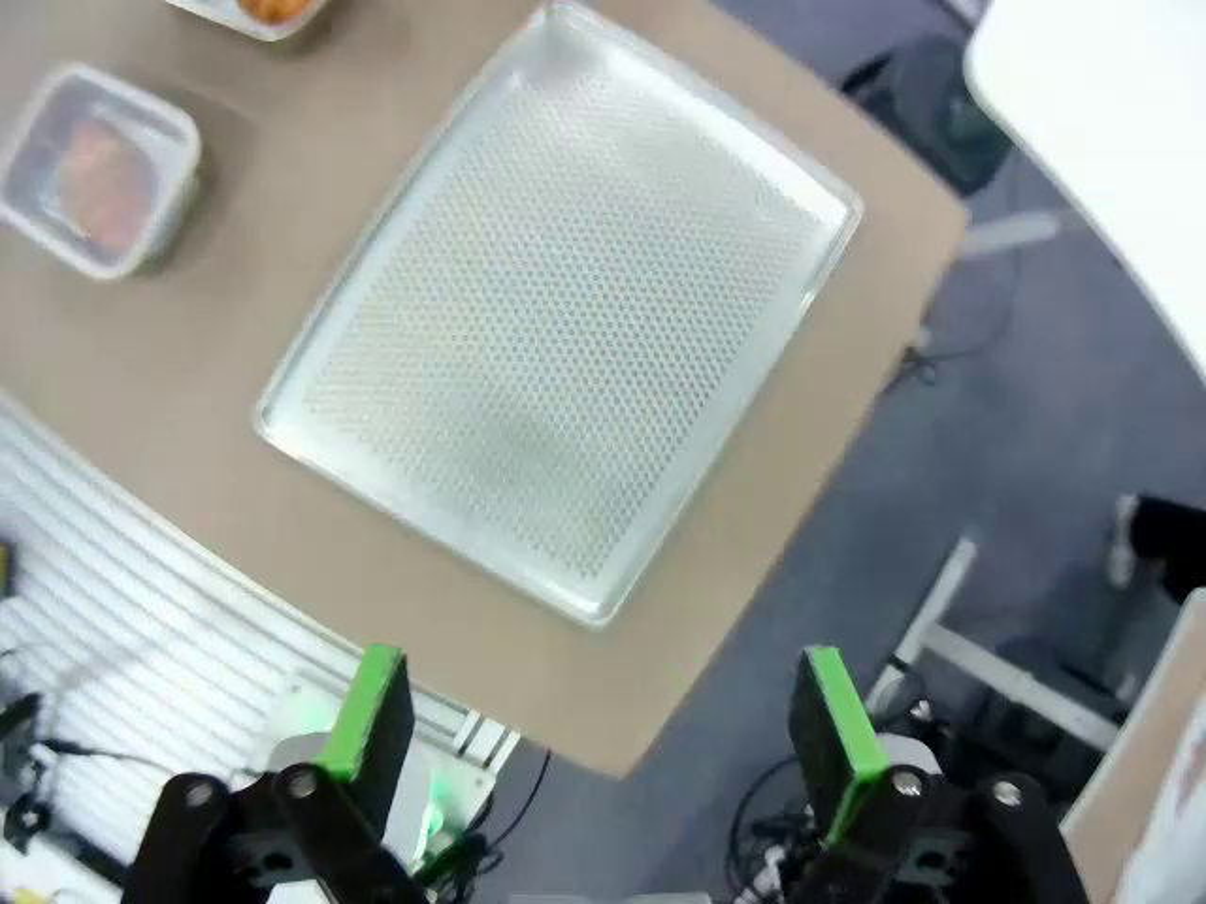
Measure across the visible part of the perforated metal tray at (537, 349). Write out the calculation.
Physical span ≈ 30.7 cm
Edge pixels: (391, 200), (736, 419)
Span in pixels = sqrt((736 - 391)^2 + (419 - 200)^2) = 409 px
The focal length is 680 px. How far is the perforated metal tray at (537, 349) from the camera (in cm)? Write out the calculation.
Depth = focal length * physical span / span in pixels = 680 * 30.7 / 409 = 51.0 cm
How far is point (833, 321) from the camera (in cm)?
52.4
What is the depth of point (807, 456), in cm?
53.4
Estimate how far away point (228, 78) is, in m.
0.428
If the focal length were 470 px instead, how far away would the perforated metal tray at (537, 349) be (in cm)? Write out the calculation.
Depth = focal length * physical span / span in pixels = 470 * 30.7 / 409 = 35.3 cm
